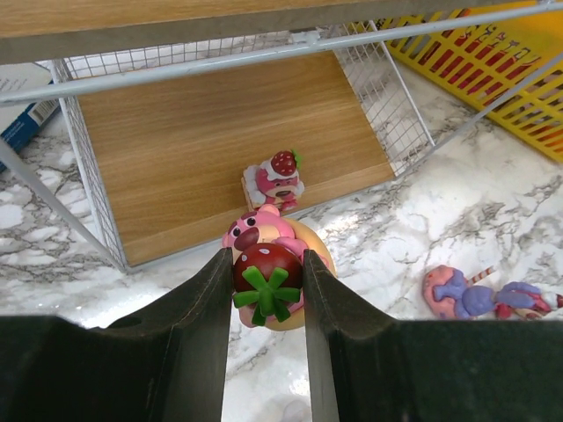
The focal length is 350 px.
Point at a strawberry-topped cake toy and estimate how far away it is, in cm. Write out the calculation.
Pixel: (273, 182)
Opposite edges: (243, 184), (299, 179)
Apparent size = √((299 - 243)² + (184 - 179)²) = 56 px
True size ≈ 5.0 cm
Depth = focal length · true size / apparent size = 350 · 5.0 / 56 = 31.2 cm
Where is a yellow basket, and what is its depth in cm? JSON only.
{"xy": [476, 61], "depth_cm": 40.1}
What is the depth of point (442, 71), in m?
0.44
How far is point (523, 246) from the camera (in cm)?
42.4
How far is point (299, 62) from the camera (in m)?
0.40
